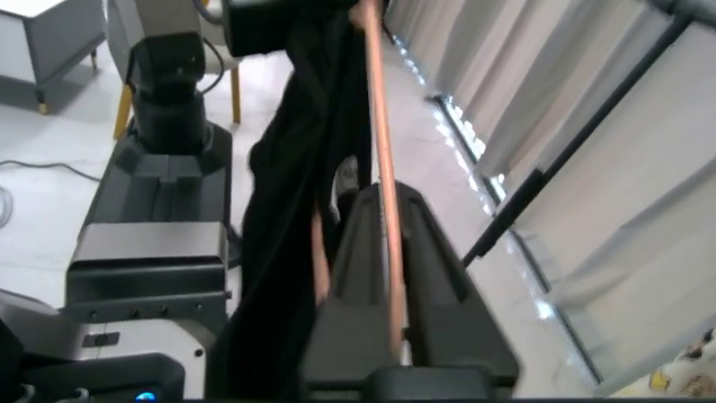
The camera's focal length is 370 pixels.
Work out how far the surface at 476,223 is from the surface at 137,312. Going straight from the surface at 476,223 to the surface at 137,312 covers 6.0 feet.
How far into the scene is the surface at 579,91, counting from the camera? The range from the camera to the surface at 579,91 is 5.7 feet.
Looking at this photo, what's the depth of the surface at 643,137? The z-distance from the camera to the surface at 643,137 is 4.7 feet.
